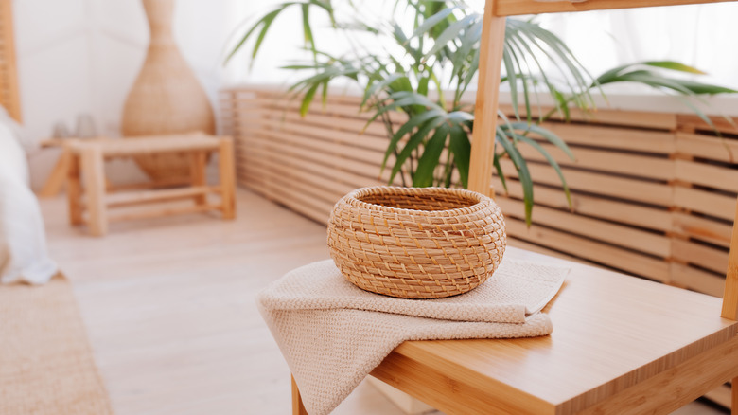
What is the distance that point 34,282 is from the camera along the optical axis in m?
1.96

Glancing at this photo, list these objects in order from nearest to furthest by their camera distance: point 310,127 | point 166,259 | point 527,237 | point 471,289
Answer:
1. point 471,289
2. point 527,237
3. point 166,259
4. point 310,127

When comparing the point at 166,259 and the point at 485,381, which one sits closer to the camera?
the point at 485,381

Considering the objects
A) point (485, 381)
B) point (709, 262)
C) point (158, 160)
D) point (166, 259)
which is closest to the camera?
point (485, 381)

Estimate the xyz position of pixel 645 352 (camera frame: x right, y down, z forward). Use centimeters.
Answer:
(27, 14, 62)

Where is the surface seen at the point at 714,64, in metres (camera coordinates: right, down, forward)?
(0.70, -0.29, 1.29)

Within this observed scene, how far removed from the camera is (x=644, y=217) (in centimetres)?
137

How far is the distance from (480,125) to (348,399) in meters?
0.65

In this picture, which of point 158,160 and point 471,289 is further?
point 158,160

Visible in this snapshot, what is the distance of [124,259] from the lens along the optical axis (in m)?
2.31

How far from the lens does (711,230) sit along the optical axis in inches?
48.8

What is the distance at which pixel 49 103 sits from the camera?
3.62 m

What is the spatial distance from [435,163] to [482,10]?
289mm

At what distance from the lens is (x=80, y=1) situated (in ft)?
11.8

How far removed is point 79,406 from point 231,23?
112 inches

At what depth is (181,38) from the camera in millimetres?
3857

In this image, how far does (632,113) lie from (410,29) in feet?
2.86

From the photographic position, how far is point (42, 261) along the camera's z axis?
205cm

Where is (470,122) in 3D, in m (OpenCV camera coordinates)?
(0.19, -0.16, 1.18)

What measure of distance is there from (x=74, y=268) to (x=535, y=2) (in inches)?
73.5

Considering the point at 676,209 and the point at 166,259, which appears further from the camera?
the point at 166,259

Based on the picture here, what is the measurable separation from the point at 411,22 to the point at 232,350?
1291mm

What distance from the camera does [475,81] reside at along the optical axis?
1800 millimetres
